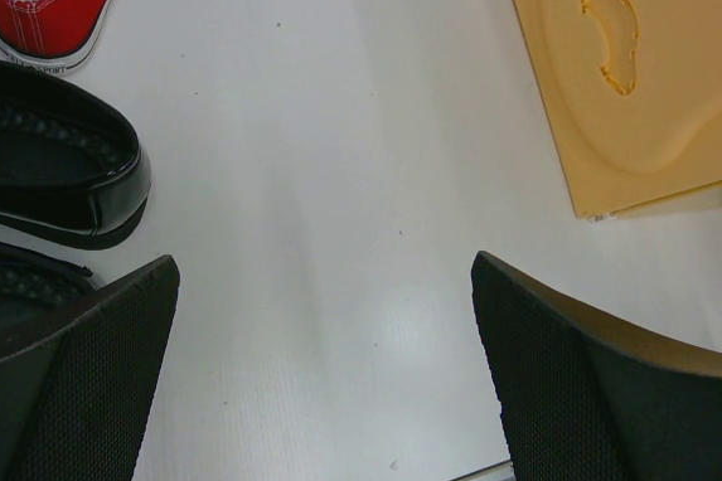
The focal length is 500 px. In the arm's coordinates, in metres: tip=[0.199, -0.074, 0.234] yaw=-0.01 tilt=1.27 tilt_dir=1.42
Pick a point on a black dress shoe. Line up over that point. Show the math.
Black dress shoe: pixel (20, 146)
Going straight down, the gripper lands at: (188, 333)
Gap right in the image ~ -0.119 m
Gap up in the image ~ 0.103 m
Image right, in the arm's axes = (cos(yaw), sin(yaw)) = (cos(-0.01), sin(-0.01)) = (1.000, -0.010)
Image up, in the arm's axes = (-sin(yaw), cos(yaw)) = (0.010, 1.000)
Move = gap right * image right + gap up * image up = -0.119 * (1.000, -0.010) + 0.103 * (0.010, 1.000) = (-0.118, 0.104) m
Target = tip + move = (0.199, -0.074) + (-0.118, 0.104) = (0.081, 0.030) m
Distance to move = sqrt((-0.118)**2 + 0.104**2) = 0.157 m
Lined up to begin with (within 0.02 m)? 0.157 >= 0.02, so no
